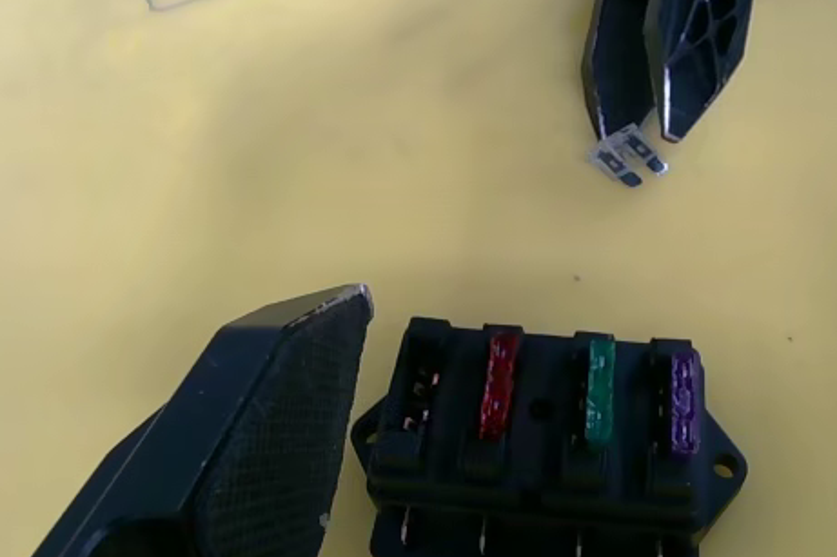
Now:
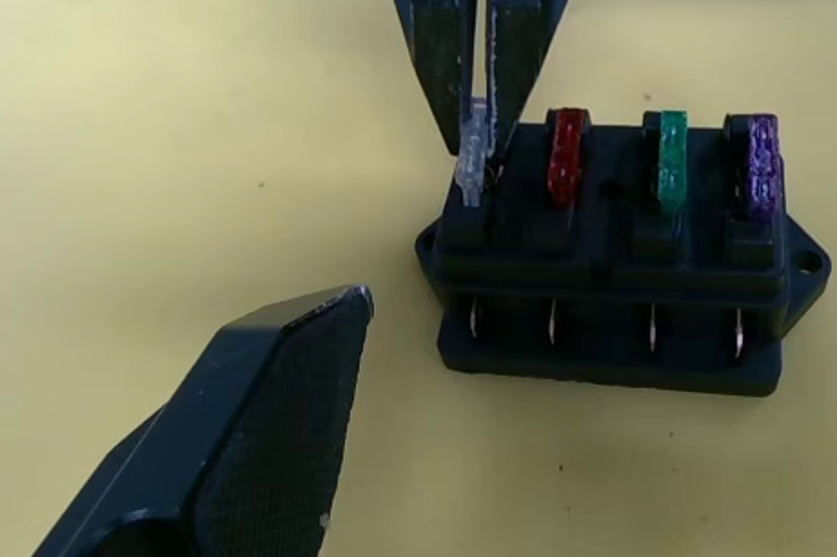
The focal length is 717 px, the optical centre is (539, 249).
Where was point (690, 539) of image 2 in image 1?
out of view
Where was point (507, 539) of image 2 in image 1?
out of view
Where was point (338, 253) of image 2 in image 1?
hidden
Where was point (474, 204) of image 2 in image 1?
[405, 423]
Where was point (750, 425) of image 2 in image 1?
out of view
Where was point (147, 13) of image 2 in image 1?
[95, 193]
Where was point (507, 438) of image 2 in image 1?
out of view
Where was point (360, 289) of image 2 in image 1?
on the gripper
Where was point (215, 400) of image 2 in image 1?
on the gripper
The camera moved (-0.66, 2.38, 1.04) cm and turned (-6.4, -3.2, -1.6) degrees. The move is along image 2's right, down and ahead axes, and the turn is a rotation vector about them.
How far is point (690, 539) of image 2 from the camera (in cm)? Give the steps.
In image 1: out of view, so can't triangulate
Depth by eye ≈ 11.7 cm
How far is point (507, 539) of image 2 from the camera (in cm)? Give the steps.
In image 1: out of view, so can't triangulate
Depth by eye ≈ 11.9 cm
